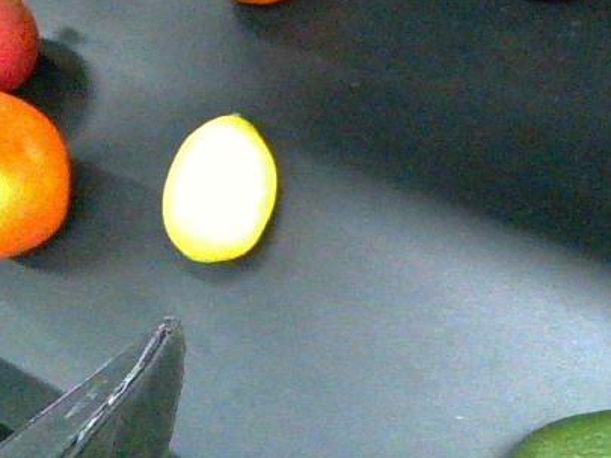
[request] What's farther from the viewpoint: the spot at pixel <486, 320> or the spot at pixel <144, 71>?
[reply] Seen from the camera, of the spot at pixel <486, 320> and the spot at pixel <144, 71> the further one is the spot at pixel <144, 71>.
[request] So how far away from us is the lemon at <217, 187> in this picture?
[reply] From the lens, the lemon at <217, 187> is about 30.3 centimetres away.
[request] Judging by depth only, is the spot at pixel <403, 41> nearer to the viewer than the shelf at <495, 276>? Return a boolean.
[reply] False
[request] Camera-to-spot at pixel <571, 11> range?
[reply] In camera coordinates, the spot at pixel <571, 11> has a depth of 34.9 centimetres.
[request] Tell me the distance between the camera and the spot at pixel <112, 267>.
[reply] The distance between the lens and the spot at pixel <112, 267> is 35.8 centimetres.
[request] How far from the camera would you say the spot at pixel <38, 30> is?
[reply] The distance between the camera and the spot at pixel <38, 30> comes out to 43.8 centimetres.
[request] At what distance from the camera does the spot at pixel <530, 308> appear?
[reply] The spot at pixel <530, 308> has a depth from the camera of 29.1 centimetres.
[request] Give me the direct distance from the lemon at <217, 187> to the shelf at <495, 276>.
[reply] A string stretched from the lemon at <217, 187> to the shelf at <495, 276> would measure 14.7 centimetres.
